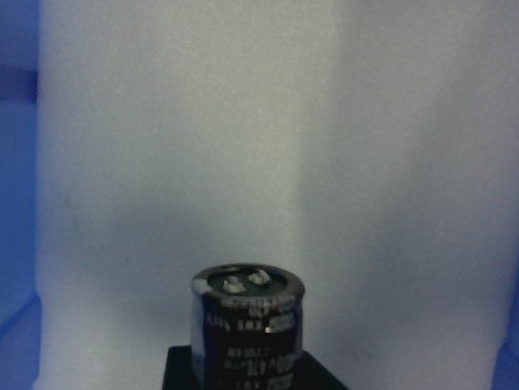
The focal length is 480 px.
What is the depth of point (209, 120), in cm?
19.8
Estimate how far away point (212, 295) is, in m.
0.120
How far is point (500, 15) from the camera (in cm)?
18.4
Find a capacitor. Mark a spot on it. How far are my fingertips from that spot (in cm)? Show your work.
Where the fingertips would meet: at (242, 375), depth ≈ 16.0 cm
Capacitor: at (248, 304), depth ≈ 11.6 cm
Forward = object depth - fingertip depth = 11.6 - 16.0 = -4.4 cm
Right of the fingertips ≈ -0.1 cm
Down from the fingertips ≈ -3.4 cm
Straight-line distance = √(forward² + right² + down²) = √((-4.4)² + (-0.1)² + (-3.4)²) = 5.6 cm
